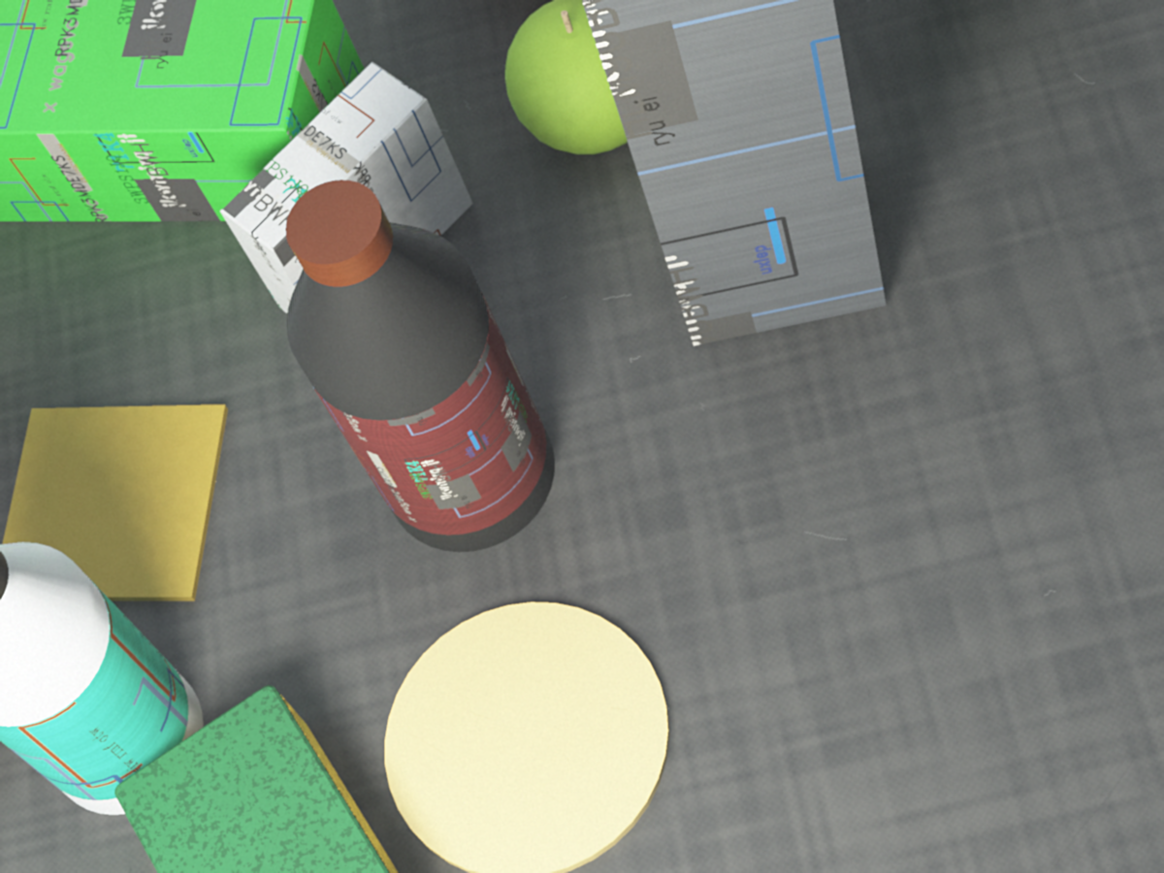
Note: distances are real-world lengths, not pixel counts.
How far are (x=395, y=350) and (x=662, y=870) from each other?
19.4 centimetres

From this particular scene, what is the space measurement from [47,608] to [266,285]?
20.2cm

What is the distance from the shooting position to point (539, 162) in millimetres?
909

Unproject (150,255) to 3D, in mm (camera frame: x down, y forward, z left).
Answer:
(-72, 926, 170)

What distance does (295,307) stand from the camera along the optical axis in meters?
0.74

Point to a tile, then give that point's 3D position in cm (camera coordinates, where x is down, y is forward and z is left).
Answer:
(121,494), at (2.2, 87.3, 17.2)

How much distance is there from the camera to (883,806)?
30.04 inches

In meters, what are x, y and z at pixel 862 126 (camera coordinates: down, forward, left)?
(-0.117, 0.886, -0.106)

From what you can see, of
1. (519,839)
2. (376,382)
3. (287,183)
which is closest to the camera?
(376,382)

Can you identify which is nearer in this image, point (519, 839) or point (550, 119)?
point (519, 839)

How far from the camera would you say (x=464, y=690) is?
2.650 ft

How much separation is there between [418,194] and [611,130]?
2.99 inches

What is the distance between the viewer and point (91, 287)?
92.5 centimetres

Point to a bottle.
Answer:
(414, 371)

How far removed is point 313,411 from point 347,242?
187 millimetres

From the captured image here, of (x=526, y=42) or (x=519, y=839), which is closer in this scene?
(x=519, y=839)

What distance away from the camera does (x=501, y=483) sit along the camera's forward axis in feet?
2.64

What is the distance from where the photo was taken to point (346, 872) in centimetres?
75.0

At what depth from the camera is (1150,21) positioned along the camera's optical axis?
882mm
